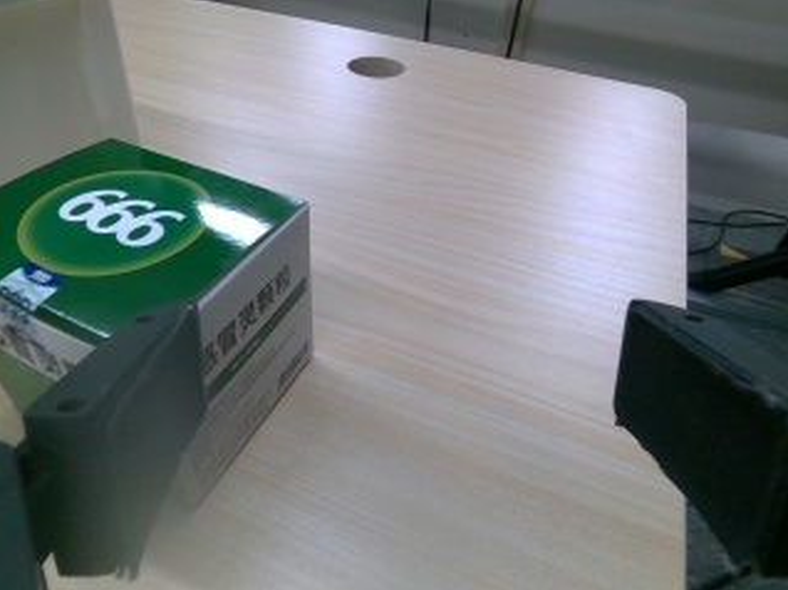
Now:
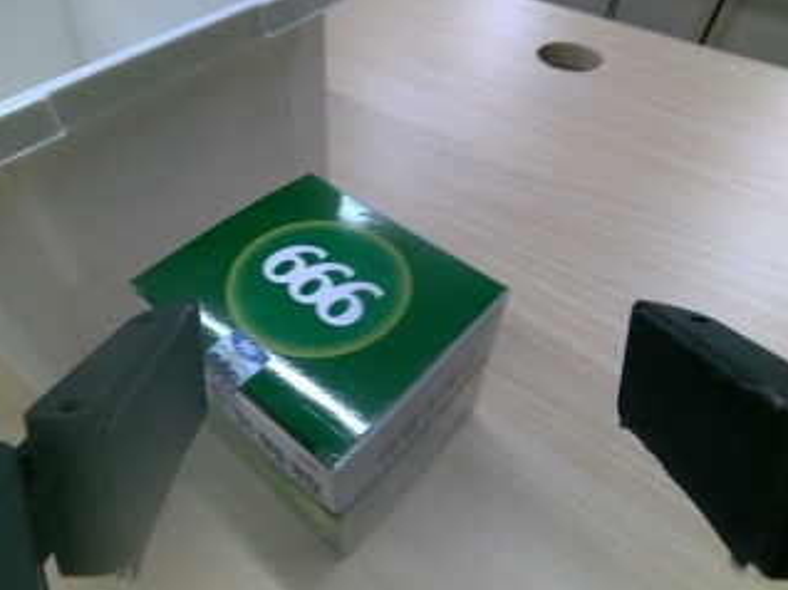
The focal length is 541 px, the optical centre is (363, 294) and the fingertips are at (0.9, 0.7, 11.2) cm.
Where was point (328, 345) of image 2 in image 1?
[127, 263]
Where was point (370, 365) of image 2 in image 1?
[171, 272]
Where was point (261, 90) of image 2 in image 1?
[45, 57]
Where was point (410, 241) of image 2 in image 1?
[211, 177]
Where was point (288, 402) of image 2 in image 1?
[85, 314]
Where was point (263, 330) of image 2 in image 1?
[58, 260]
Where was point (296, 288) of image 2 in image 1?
[94, 223]
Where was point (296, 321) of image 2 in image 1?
[93, 248]
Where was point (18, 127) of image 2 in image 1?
out of view
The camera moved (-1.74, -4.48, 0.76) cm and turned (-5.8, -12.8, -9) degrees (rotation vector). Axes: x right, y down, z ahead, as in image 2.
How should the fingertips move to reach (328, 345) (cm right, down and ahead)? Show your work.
In image 1: (127, 263)
Lens distortion: small
Without the rotation = (127, 263) rotated by (5.8, 12.8, 9) degrees = (269, 186)
Shift in y = 186 - 345 = -159 px
Pixels from centre = 186 - 294 = -108 px
Depth = (focal length × move down - pixels from centre × move ahead) / shift = (541 × (-4.48) - (-108) × 0.76) / (-159) = (-2423.68 - (-82.08)) / (-159) = -2341.6 / (-159) = 14.7 cm
Right of the camera = (x - centre x) × depth / focal length = (328 - 363) × 14.7 / 541 = -1.0 cm
Down from the camera = (y - centre y) × depth / focal length = (345 - 294) × 14.7 / 541 = 1.4 cm
From the fingertips = (right, down, depth) - fingertips = (-1.0, 1.4, 14.7) - (0.9, 0.7, 11.2) = (-1.9, 0.7, 3.5) cm
Between the fingers? no
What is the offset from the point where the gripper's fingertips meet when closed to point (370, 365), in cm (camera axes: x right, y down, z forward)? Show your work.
In image 1: (171, 272)
Lens distortion: small
Without the rotation = (171, 272) rotated by (5.8, 12.8, 9) degrees = (307, 200)
Shift in y = 200 - 365 = -165 px
Pixels from centre = 200 - 294 = -94 px
Depth = (focal length × move down - pixels from centre × move ahead) / shift = (541 × (-4.48) - (-94) × 0.76) / (-165) = (-2423.68 - (-71.44)) / (-165) = -2352.24 / (-165) = 14.3 cm
Right of the camera = (x - centre x) × depth / focal length = (370 - 363) × 14.3 / 541 = 0.2 cm
Down from the camera = (y - centre y) × depth / focal length = (365 - 294) × 14.3 / 541 = 1.9 cm
From the fingertips = (right, down, depth) - fingertips = (0.2, 1.9, 14.3) - (0.9, 0.7, 11.2) = (-0.7, 1.2, 3.1) cm
Between the fingers? no
